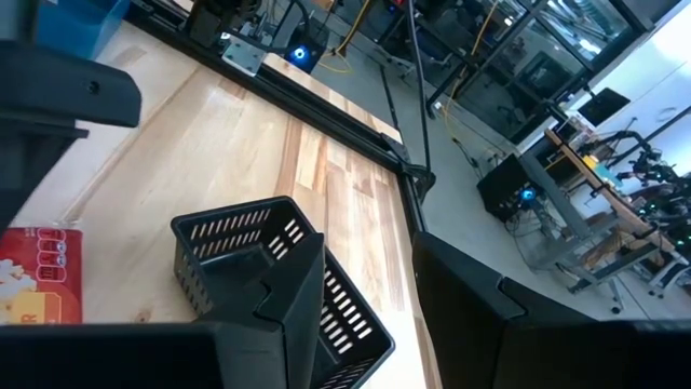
axial distance tip to the basket at pixel (235, 238) (inches): 6.5
the popcorn bag at pixel (39, 250) separation from fingertips (inches): 8.4
the basket at pixel (235, 238) left or right of hand: left
